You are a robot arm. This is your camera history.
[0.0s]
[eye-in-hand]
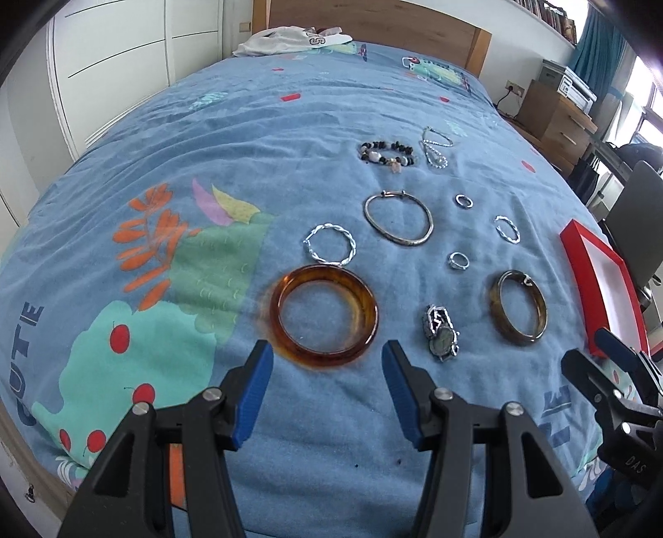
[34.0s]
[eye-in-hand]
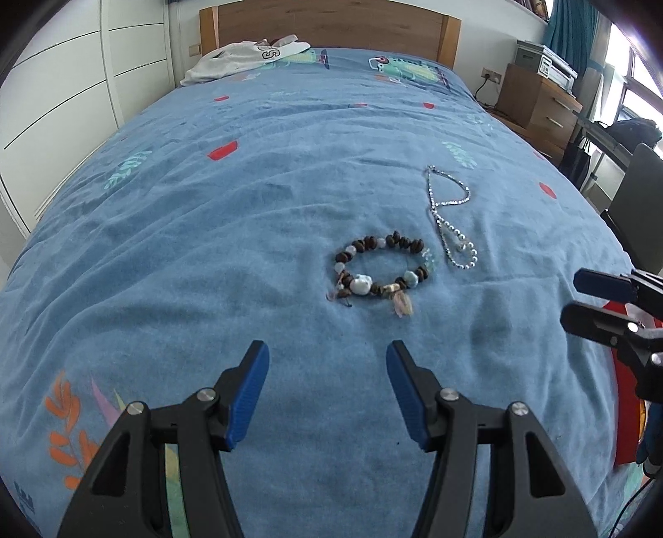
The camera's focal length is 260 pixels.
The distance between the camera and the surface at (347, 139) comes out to 30.0 centimeters.
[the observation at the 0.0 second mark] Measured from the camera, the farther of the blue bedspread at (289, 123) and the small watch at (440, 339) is the blue bedspread.
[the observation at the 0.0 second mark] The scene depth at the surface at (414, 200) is 24.8 centimeters.
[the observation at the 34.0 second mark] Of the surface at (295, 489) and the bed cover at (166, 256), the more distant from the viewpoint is the bed cover at (166, 256).
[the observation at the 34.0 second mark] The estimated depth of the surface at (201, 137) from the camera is 30.9 centimeters.
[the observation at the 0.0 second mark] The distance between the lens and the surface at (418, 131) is 35.0 centimeters.
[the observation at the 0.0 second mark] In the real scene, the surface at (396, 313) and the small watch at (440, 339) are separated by 3.9 centimeters, point to point.
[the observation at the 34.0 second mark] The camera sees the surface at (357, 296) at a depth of 16.4 centimeters.
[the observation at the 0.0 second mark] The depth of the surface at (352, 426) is 13.3 centimeters.
